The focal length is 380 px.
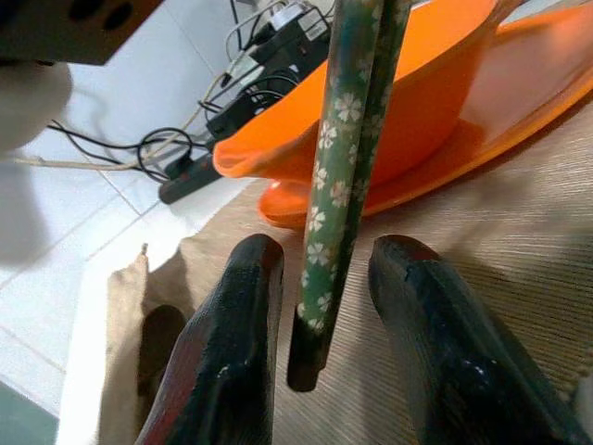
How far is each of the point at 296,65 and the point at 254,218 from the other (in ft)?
1.204

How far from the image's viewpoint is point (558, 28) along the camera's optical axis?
200 millimetres

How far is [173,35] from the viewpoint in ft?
2.207

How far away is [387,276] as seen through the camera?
0.302 feet

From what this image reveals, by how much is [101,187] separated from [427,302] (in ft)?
2.248

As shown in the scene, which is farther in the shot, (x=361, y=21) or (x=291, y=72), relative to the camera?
(x=291, y=72)

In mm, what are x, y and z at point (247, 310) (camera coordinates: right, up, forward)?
(-9, -16, 66)

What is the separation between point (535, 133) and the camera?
0.151 m

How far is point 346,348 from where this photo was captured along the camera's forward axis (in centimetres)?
11.7

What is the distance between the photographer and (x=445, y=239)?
0.131 m

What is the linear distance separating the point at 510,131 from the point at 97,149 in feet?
2.162

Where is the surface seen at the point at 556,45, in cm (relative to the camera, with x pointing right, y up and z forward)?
(13.5, 8.9, 19.1)

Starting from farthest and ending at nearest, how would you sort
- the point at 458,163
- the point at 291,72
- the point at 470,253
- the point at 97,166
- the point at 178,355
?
the point at 97,166 → the point at 291,72 → the point at 458,163 → the point at 470,253 → the point at 178,355

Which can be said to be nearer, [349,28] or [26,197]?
[349,28]

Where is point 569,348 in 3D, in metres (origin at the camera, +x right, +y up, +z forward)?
(0.061, -0.029, 0.083)

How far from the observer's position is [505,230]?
116 millimetres

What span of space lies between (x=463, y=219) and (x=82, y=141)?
0.668m

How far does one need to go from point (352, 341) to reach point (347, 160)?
68 mm

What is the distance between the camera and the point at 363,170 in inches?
2.98

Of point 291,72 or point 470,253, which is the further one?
point 291,72

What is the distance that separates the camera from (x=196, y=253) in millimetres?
283

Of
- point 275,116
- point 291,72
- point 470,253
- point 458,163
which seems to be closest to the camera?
point 470,253

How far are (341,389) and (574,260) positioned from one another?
7.1 cm
